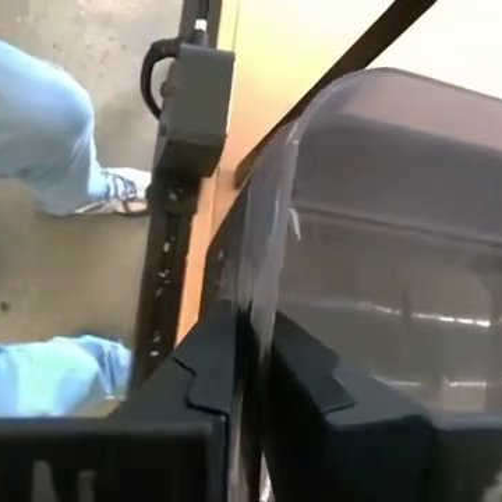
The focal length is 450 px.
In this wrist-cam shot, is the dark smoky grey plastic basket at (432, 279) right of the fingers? yes
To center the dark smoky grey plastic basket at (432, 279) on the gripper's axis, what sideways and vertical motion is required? 8.8 centimetres to the right / 2.7 centimetres down
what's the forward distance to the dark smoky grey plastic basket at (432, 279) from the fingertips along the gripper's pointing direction 8.7 centimetres
